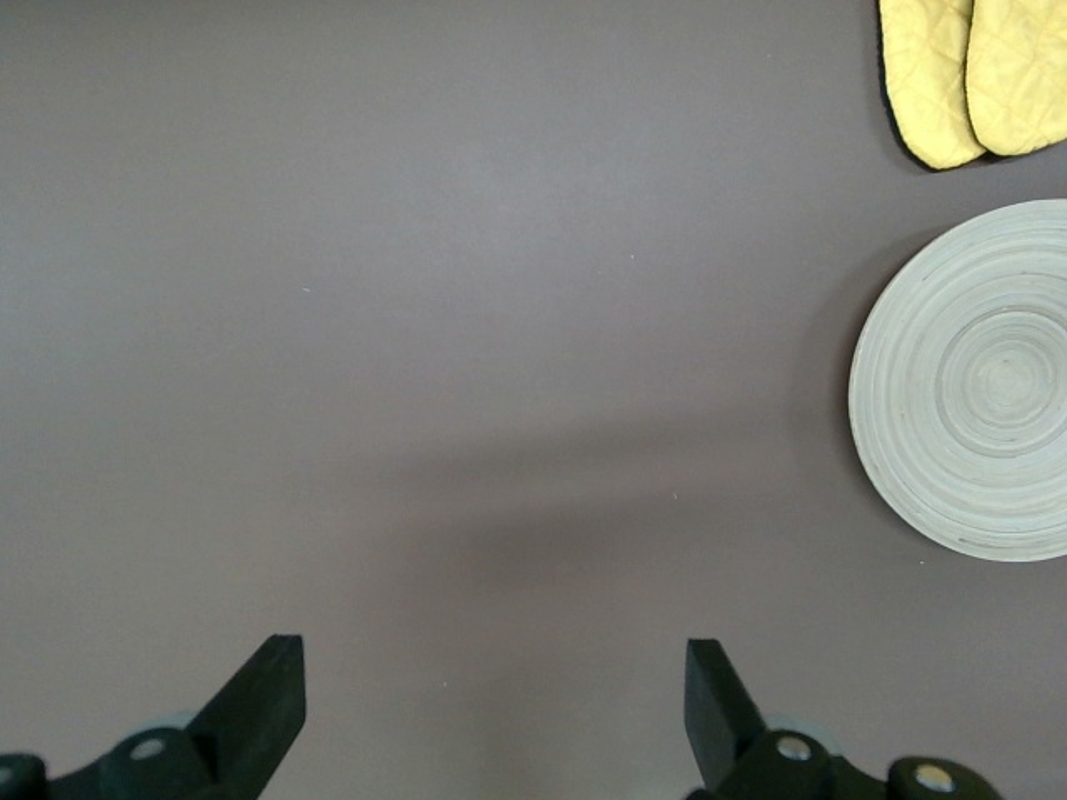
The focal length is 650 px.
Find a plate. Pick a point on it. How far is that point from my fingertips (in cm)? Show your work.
Where the fingertips would meet: at (498, 651), depth ≈ 16.4 cm
Plate: at (957, 384), depth ≈ 54.1 cm
Forward = object depth - fingertip depth = 54.1 - 16.4 = 37.7 cm
Right of the fingertips ≈ 36.4 cm
Down from the fingertips ≈ -8.2 cm
Total distance = √(forward² + right² + down²) = √(37.7² + 36.4² + (-8.2)²) = 53.0 cm
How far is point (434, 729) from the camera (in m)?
0.612
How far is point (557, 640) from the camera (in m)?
0.597
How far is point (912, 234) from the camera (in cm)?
53.8
